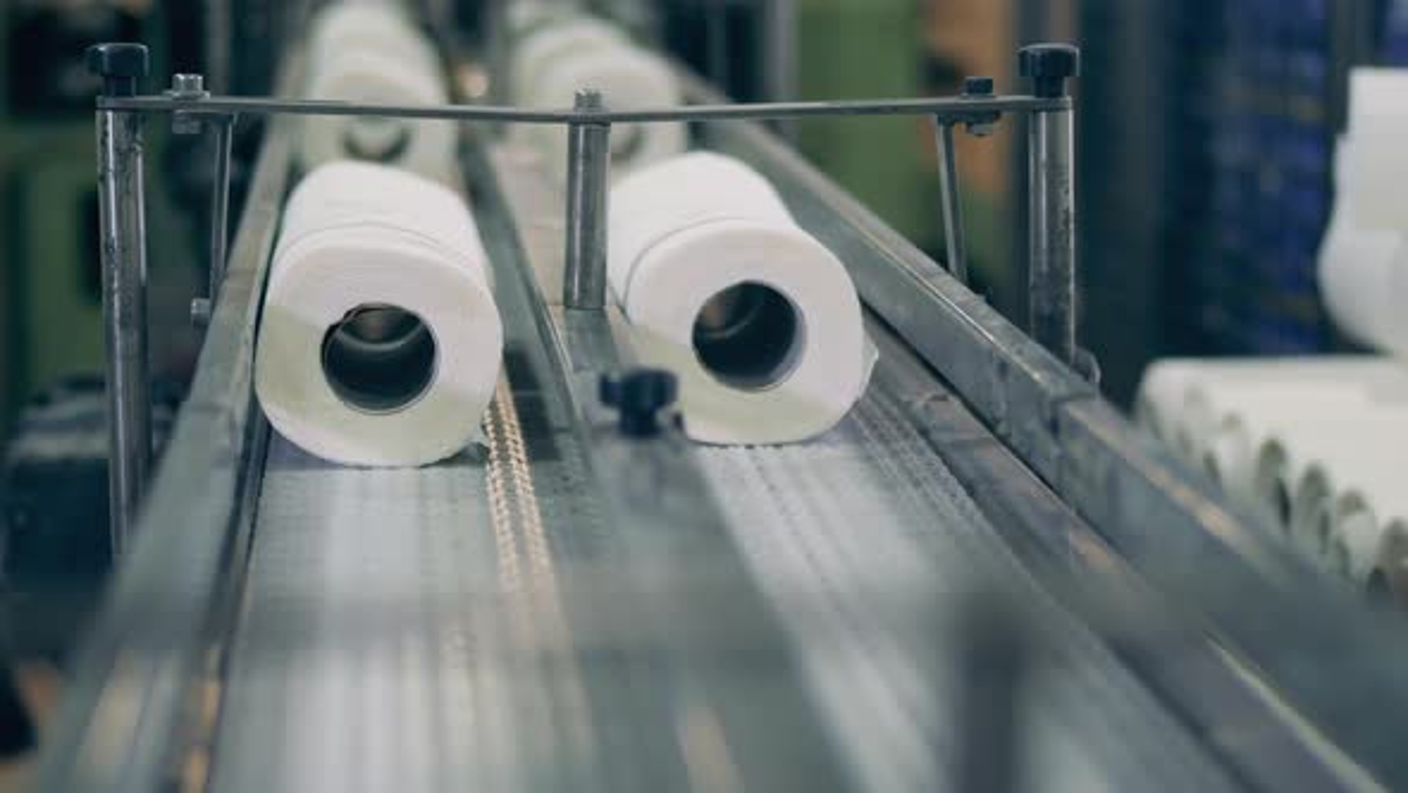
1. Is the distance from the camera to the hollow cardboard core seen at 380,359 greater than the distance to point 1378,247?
no
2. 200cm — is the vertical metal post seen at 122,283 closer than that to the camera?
yes
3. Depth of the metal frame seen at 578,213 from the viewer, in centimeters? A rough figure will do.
127cm
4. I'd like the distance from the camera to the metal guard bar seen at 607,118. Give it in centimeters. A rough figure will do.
124cm
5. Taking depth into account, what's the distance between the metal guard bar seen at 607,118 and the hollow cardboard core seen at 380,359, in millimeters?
162mm
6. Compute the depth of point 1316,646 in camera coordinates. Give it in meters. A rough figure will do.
0.92m
